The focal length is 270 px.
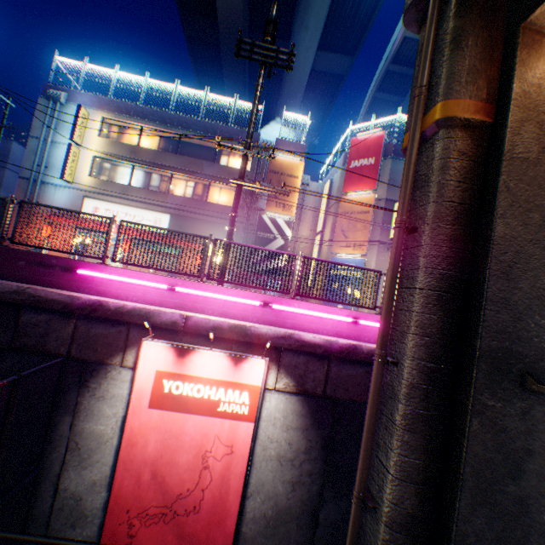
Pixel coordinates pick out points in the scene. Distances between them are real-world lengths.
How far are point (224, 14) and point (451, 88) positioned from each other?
28138mm

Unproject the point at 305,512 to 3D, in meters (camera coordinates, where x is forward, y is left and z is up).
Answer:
(6.55, -0.79, -5.77)

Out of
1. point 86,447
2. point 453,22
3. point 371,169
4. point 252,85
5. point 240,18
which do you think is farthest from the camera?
point 252,85

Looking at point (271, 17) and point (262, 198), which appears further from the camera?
point (262, 198)

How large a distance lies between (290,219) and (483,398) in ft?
58.0

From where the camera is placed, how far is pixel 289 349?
6680 millimetres

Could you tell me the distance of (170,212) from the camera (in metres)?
19.9

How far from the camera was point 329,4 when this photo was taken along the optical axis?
70.9 feet

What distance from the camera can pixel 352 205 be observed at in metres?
20.0

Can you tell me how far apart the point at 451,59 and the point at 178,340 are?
26.1 feet

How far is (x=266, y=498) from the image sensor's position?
647 cm

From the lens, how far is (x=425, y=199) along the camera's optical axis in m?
5.10

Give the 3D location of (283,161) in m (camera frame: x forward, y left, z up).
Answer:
(20.72, -0.81, 8.45)

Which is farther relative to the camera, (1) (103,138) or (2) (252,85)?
(2) (252,85)

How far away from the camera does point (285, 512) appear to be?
21.3 ft

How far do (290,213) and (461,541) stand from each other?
61.0ft

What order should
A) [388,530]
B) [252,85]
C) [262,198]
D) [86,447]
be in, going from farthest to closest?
[252,85] → [262,198] → [86,447] → [388,530]

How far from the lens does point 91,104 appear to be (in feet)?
64.8

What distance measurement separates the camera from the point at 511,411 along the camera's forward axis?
4289 mm

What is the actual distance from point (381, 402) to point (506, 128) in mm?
5306

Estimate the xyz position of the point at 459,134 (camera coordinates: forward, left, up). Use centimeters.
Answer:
(489, -336, 247)

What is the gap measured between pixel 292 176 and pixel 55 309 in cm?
1784

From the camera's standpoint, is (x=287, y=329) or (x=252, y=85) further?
(x=252, y=85)
